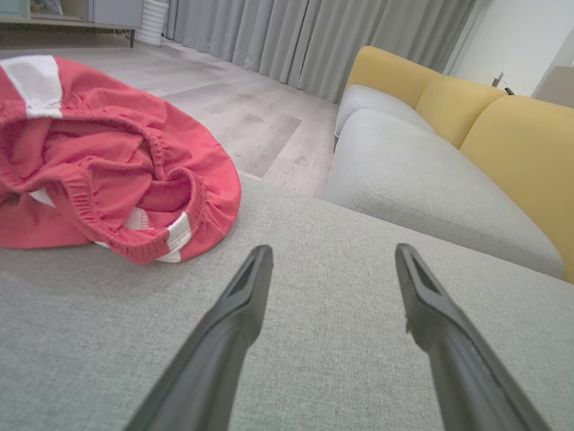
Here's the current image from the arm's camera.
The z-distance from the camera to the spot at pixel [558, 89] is 134.1cm.
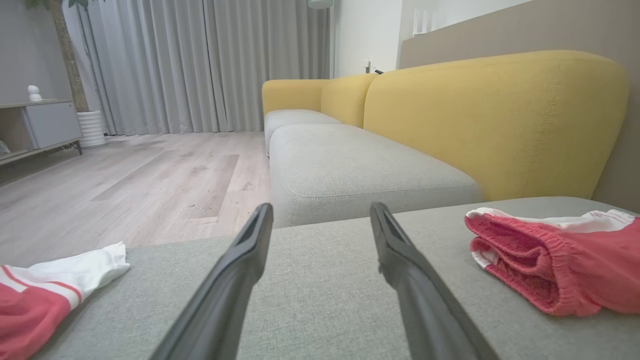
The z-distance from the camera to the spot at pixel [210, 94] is 320.6cm.
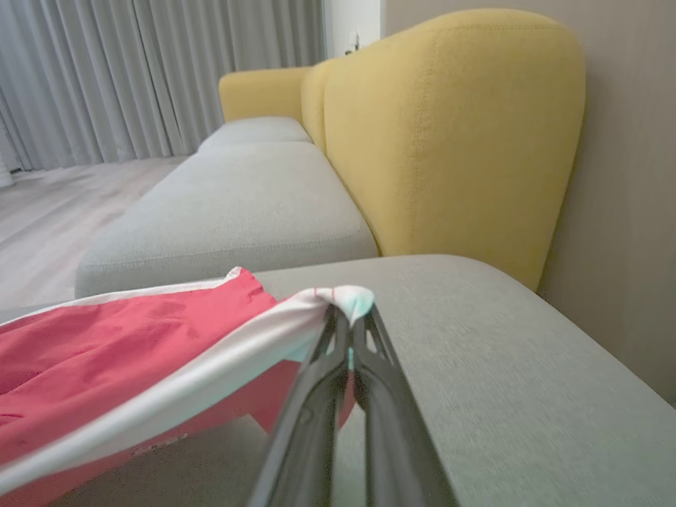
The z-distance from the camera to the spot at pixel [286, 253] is 63.9cm.
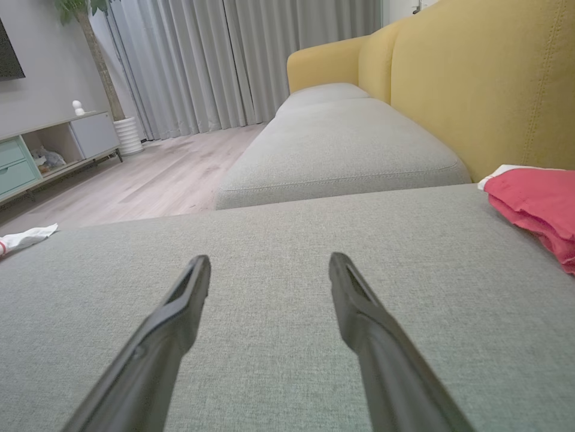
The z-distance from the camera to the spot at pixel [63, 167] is 227.2cm.
